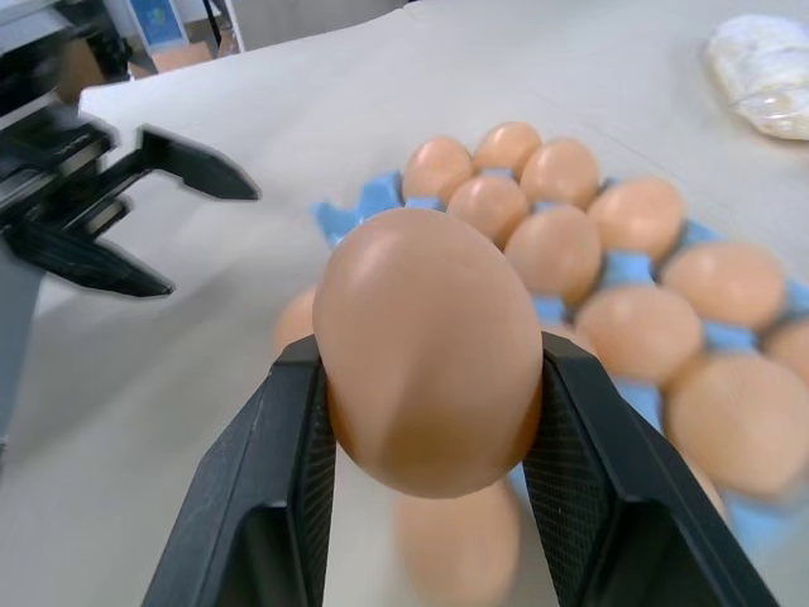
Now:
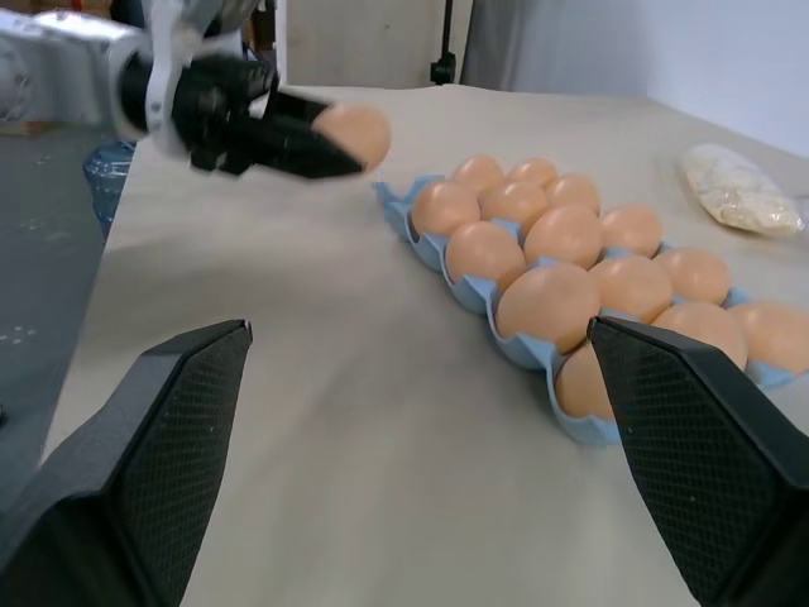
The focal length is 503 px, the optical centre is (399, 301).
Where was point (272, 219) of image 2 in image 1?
[213, 268]
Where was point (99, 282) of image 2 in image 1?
[22, 415]
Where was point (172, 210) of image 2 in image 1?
hidden
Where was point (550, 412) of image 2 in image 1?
hidden
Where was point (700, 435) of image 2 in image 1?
on the gripper
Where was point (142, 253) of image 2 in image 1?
[70, 357]
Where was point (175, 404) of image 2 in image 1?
on the gripper
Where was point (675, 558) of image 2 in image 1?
on the gripper
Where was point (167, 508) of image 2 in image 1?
on the gripper
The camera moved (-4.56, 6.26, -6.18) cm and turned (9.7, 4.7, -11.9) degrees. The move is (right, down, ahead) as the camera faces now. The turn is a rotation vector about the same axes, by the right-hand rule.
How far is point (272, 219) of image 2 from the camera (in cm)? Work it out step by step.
Same point in image 1: (213, 268)
Lens distortion: small
Corrected for the turn = (213, 268) rotated by (-9.7, -4.7, 11.9) degrees = (168, 310)
Shift in x = 168 − 272 = -104 px
Pixels from centre = 168 − 399 = -231 px
Depth = (focal length × move right − pixels from centre × move ahead) ÷ shift = (503 × (-4.56) − (-231) × (-6.18)) ÷ (-104) = (-2293.68 − 1427.58) ÷ (-104) = -3721.26 ÷ (-104) = 35.8 cm
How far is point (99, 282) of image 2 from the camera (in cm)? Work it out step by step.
Same point in image 1: (22, 415)
Lens distortion: small
Corrected for the turn = (22, 415) rotated by (-9.7, -4.7, 11.9) degrees = (-92, 424)
Shift in x = -92 − 99 = -191 px
Pixels from centre = -92 − 399 = -491 px
Depth = (focal length × move right − pixels from centre × move ahead) ÷ shift = (503 × (-4.56) − (-491) × (-6.18)) ÷ (-191) = (-2293.68 − 3034.38) ÷ (-191) = -5328.06 ÷ (-191) = 27.9 cm
